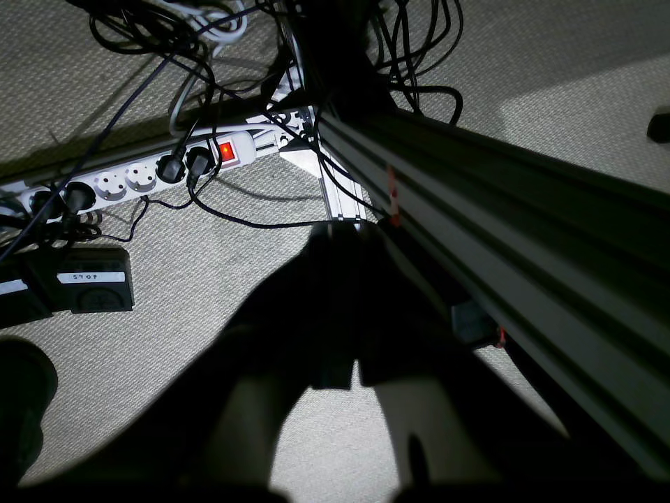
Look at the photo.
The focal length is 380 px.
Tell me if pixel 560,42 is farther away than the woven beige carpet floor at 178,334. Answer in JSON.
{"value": false}

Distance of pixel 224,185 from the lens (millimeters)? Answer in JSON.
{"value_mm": 635}

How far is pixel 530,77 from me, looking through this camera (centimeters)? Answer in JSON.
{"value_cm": 66.3}

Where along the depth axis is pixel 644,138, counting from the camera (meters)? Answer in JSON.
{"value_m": 0.781}

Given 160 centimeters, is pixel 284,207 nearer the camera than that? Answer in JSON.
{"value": true}

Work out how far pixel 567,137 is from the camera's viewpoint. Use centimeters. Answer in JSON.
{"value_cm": 74.3}

